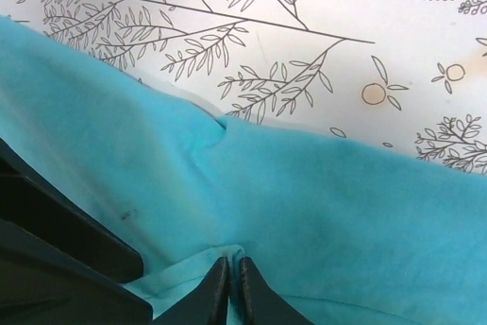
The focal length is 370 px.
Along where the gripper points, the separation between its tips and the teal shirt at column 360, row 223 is 0.9 centimeters.
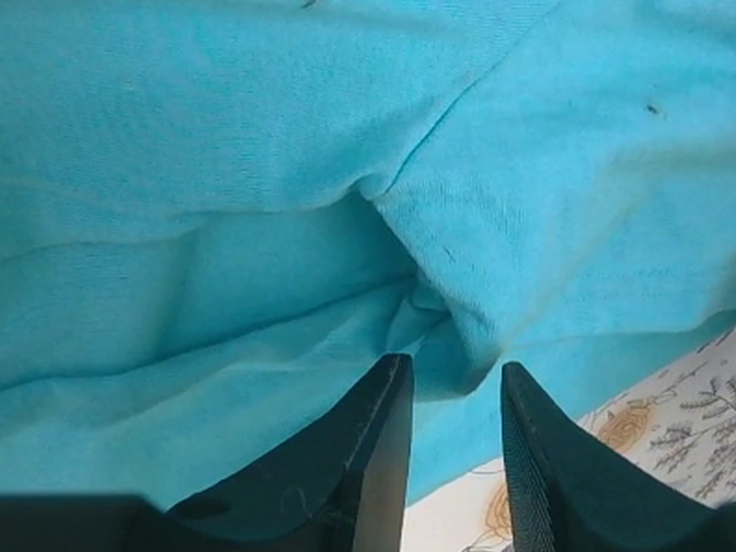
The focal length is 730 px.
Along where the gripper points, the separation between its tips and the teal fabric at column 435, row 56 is 3.6 centimeters.
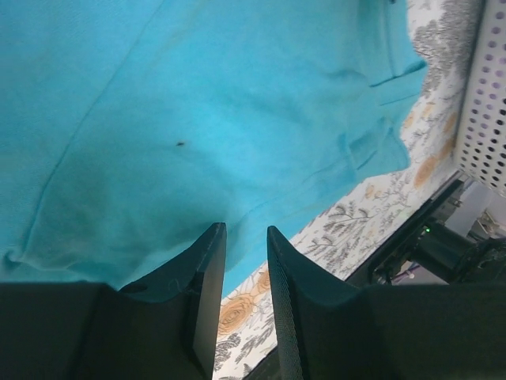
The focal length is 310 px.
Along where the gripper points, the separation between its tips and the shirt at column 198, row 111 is 2.6 centimeters.
